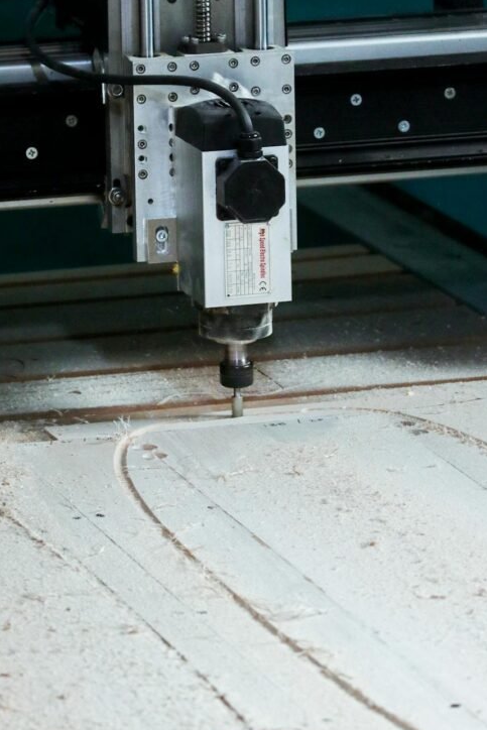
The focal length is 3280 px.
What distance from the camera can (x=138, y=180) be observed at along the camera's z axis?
12.9 feet

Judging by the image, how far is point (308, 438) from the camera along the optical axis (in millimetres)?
4035

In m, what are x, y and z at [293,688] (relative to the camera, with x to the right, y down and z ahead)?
(0.05, 0.29, 2.95)

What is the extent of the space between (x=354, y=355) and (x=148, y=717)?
1787 mm

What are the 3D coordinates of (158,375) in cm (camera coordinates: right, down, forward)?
(-12, 1, 448)

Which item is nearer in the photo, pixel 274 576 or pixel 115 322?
pixel 274 576

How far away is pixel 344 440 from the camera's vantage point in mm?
4010

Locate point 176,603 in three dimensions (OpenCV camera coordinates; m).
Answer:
(-0.07, 0.24, 3.26)

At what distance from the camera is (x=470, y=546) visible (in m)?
3.47

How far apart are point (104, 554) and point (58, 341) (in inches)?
50.9

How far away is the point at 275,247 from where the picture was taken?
3.84 m

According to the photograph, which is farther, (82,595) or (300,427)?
(300,427)

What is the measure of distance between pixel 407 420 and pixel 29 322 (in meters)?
0.94

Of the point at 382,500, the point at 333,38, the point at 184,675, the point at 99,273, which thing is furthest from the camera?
the point at 99,273

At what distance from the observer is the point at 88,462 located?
3918mm

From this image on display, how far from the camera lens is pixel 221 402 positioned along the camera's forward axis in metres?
4.29

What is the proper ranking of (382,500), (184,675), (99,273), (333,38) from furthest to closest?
(99,273) → (333,38) → (382,500) → (184,675)

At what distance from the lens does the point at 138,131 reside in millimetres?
3904

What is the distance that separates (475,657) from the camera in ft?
9.99

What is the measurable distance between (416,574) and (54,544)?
0.41m

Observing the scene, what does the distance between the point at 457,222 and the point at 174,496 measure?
6.50 ft

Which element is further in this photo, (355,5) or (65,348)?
(355,5)

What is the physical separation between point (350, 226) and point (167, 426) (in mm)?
1536
